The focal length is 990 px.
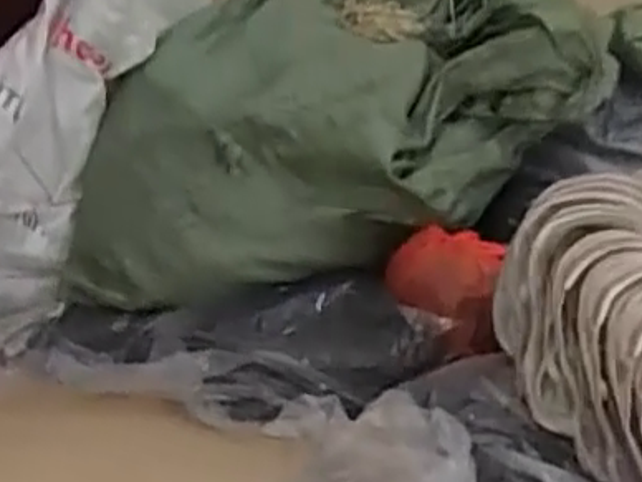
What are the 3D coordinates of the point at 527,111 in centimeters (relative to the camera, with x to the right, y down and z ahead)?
(26.9, -16.9, 130.1)

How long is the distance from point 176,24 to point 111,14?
15.4cm

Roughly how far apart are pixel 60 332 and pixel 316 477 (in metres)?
0.53

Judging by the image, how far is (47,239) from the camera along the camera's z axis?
1.31 m

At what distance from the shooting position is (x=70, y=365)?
129.9cm

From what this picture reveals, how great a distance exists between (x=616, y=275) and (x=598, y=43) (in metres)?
0.46

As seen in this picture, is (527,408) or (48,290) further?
(48,290)

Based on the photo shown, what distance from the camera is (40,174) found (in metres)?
1.32

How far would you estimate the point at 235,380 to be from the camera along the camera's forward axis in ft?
4.00

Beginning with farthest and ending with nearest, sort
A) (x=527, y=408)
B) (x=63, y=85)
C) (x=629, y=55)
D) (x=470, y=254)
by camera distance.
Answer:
(x=629, y=55) → (x=63, y=85) → (x=470, y=254) → (x=527, y=408)

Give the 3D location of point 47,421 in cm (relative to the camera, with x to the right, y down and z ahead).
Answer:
(-36.6, 24.1, 130.7)

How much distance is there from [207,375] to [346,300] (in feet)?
0.65

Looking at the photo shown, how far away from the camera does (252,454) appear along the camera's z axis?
1026 mm

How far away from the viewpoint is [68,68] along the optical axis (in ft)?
4.17

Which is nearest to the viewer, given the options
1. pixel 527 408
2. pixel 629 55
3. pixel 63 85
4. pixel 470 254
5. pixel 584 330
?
pixel 584 330

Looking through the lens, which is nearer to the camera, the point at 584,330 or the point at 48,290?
the point at 584,330

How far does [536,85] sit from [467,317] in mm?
335

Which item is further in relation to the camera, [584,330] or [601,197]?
[601,197]

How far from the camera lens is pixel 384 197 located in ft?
3.89

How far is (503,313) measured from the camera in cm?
111.9

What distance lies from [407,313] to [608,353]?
0.34 meters

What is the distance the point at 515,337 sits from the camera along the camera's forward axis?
3.641ft

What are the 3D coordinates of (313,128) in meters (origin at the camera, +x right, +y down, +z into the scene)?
(-0.010, -0.152, 1.333)
